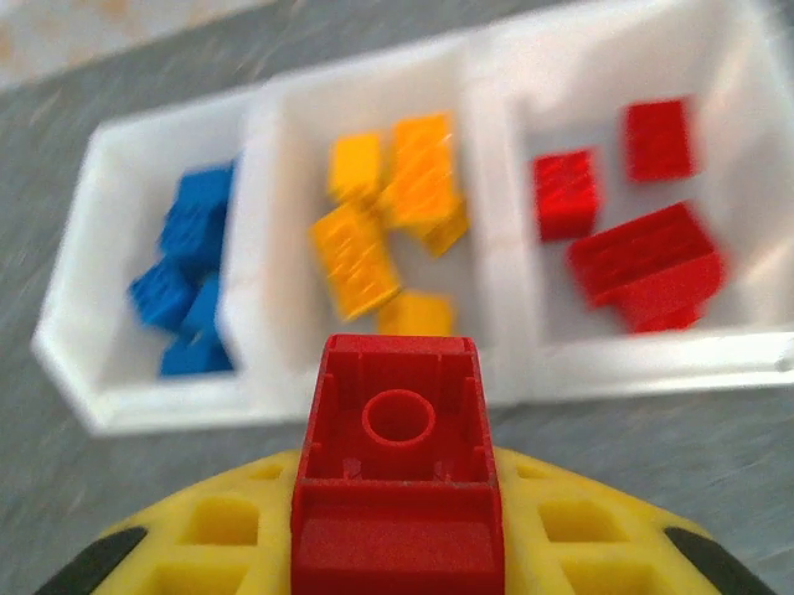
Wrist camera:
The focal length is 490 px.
**Question:** If an ultrasonic sensor beside the lens pinged both, which echo would return last: the yellow-orange lego at column 362, row 278 or the red lego at column 398, row 505? Format: JSON
**Answer:** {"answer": "the yellow-orange lego"}

**Question:** If this image loads line by line from the bottom up, which of the yellow-orange lego at column 362, row 278 or the red lego at column 398, row 505 appears on screen first? Format: JSON
**Answer:** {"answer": "the red lego"}

